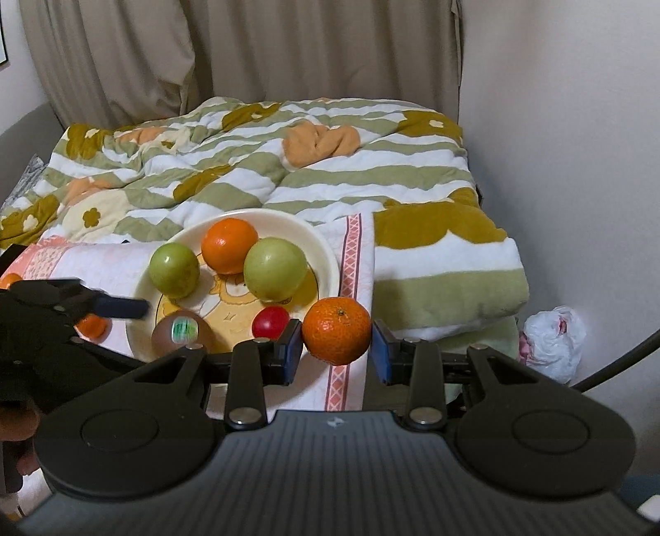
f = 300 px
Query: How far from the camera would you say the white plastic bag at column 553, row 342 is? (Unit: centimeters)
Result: That's 46.7 cm.
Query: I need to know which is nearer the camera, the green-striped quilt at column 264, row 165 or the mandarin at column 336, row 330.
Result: The mandarin is in front.
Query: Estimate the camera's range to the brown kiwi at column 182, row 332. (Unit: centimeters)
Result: 20.4 cm or so.
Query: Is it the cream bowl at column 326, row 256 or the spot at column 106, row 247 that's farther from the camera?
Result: The spot at column 106, row 247 is the more distant one.
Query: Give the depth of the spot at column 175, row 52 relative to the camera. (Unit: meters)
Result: About 0.968 m from the camera.
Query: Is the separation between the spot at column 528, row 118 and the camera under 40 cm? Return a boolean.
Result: false
